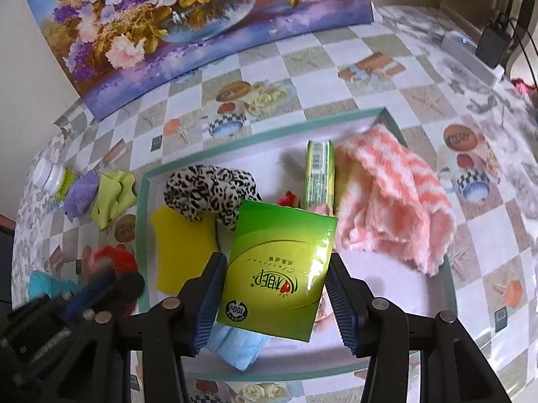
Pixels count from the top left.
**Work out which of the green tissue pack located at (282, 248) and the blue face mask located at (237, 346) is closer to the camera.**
the green tissue pack

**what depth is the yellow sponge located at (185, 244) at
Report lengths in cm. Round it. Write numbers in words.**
twenty-one centimetres

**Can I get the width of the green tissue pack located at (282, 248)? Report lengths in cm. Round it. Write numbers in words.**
four centimetres

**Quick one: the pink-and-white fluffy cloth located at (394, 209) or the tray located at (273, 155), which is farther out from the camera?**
the tray

